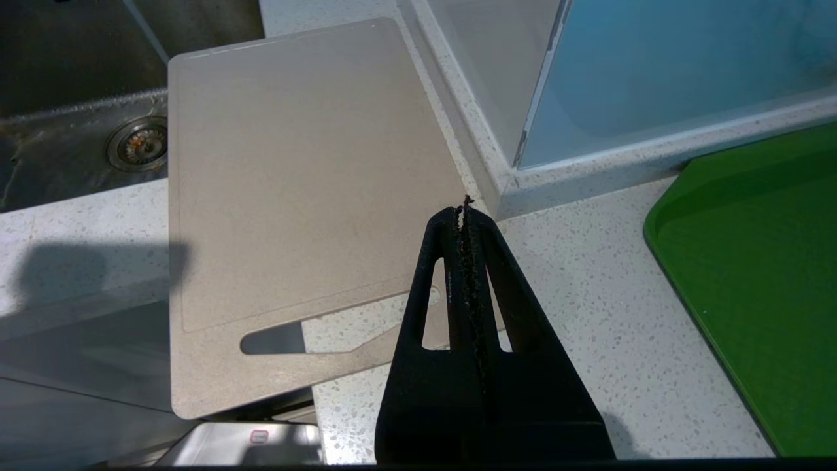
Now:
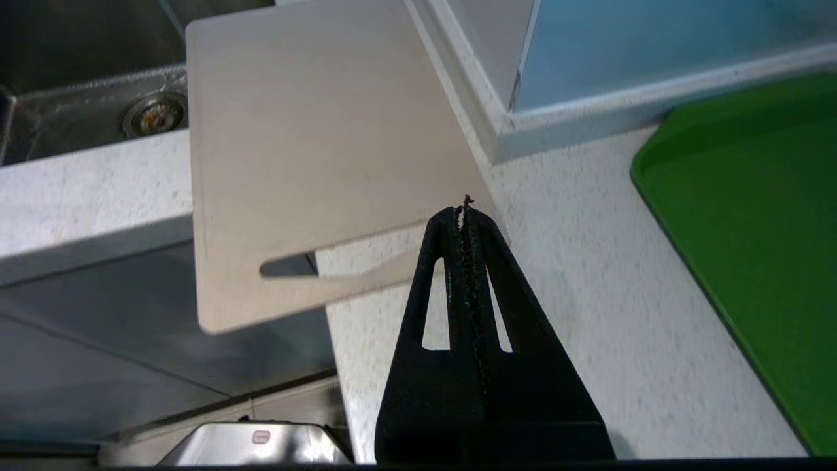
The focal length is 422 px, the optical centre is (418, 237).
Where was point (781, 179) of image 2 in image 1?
[806, 238]
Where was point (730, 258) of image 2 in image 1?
[752, 332]
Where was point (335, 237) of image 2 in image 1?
[323, 306]
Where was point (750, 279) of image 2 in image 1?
[776, 356]
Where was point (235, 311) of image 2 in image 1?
[212, 393]
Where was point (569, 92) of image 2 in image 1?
[579, 147]
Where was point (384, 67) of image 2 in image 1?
[379, 108]
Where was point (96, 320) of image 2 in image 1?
[72, 372]
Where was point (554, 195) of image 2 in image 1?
[561, 257]
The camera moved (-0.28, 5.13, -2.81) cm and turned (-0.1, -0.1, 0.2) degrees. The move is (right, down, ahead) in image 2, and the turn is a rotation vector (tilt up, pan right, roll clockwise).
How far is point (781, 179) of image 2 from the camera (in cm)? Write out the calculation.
Same point in image 1: (806, 238)
Lens distortion: too large to triangulate
Estimated depth ≈ 37.4 cm
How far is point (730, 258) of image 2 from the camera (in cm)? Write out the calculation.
Same point in image 1: (752, 332)
Lens distortion: small
Corrected for the turn = (752, 332) rotated by (0.1, 0.1, -0.2) degrees = (753, 330)
Parallax in y = 330 - 258 = 72 px
Pixels from centre = 330 - 237 = 93 px
Depth = (focal length × move down - pixels from centre × move ahead) / parallax = (422 × 5.13 - 93 × (-2.81)) / 72 = (2164.86 - (-261.33)) / 72 = 2426.19 / 72 = 33.7 cm
